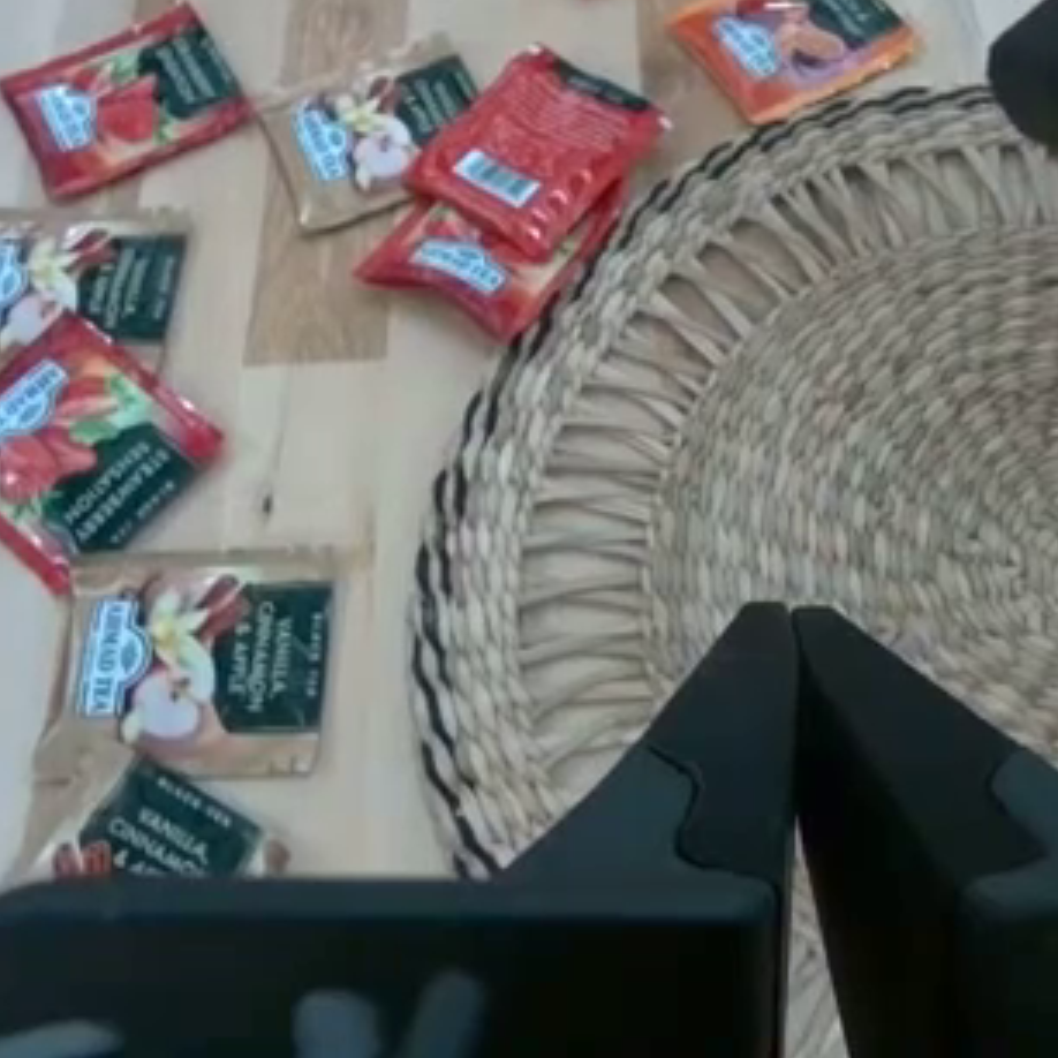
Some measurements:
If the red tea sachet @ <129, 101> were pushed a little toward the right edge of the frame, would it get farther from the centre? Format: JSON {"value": "no"}
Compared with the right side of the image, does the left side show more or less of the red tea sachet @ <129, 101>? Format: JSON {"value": "more"}
